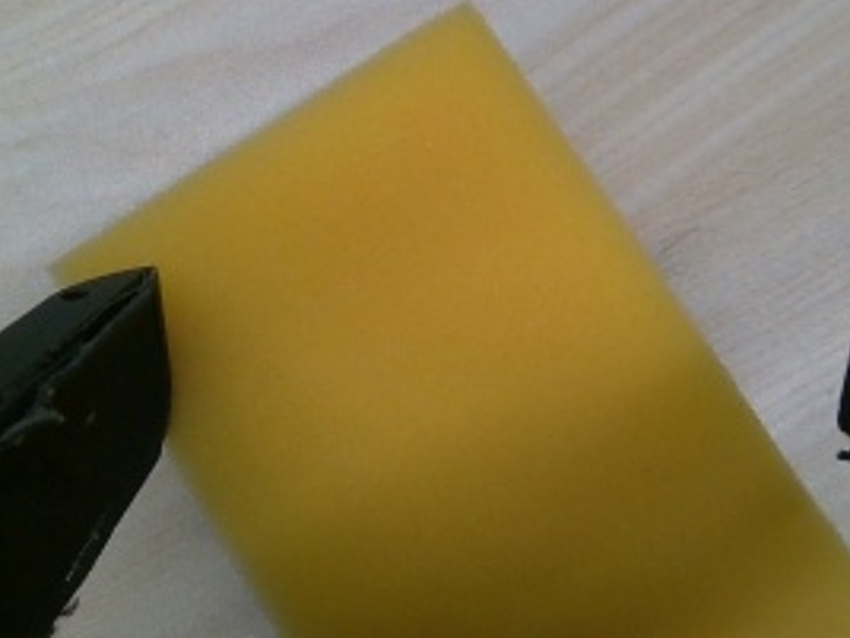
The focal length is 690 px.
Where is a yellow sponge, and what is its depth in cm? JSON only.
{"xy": [483, 465], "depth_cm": 10.7}
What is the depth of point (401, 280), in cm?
11.1
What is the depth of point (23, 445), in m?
0.06
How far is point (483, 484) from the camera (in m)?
0.11
